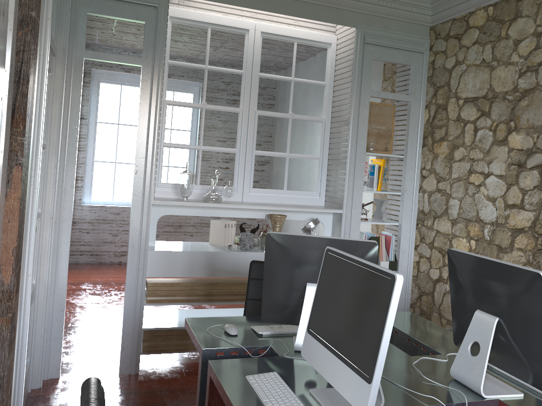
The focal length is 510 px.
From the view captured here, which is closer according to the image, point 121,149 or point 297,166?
point 297,166

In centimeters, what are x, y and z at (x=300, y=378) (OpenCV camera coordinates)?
(11, 64, 190)

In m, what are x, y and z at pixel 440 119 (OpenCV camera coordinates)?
(1.35, -0.67, 3.99)

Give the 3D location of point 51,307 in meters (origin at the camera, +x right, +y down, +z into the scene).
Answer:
(-1.44, 0.68, 3.37)

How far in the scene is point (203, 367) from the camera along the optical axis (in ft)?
6.99

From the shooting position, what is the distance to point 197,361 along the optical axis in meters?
3.91

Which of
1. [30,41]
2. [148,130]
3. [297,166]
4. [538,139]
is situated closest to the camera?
[30,41]

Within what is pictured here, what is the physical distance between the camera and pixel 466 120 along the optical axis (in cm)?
372

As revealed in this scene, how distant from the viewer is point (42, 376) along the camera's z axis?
329cm

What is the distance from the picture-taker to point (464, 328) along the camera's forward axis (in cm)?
208

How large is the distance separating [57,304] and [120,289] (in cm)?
243

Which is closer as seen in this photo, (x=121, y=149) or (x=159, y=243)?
(x=159, y=243)

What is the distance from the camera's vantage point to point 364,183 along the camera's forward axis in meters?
4.18

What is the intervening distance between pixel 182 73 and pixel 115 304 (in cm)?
259

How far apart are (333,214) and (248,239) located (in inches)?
30.6

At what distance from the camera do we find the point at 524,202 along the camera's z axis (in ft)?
10.5

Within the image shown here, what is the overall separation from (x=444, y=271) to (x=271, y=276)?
2.12 meters

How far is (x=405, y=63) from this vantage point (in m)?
4.10

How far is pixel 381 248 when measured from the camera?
4243 mm

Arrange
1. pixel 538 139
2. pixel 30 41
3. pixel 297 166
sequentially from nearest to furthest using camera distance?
pixel 30 41
pixel 538 139
pixel 297 166

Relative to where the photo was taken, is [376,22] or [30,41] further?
[376,22]

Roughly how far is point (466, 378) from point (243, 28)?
3.06m

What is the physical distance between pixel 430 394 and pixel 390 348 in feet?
1.51
